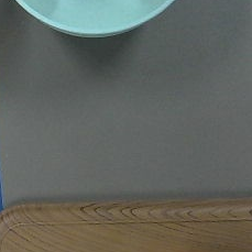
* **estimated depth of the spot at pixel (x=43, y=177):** 36.1 centimeters
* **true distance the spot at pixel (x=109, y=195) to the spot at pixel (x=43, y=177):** 4.9 centimeters
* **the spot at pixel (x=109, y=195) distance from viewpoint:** 36.3 centimeters
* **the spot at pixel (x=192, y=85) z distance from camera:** 38.2 centimeters
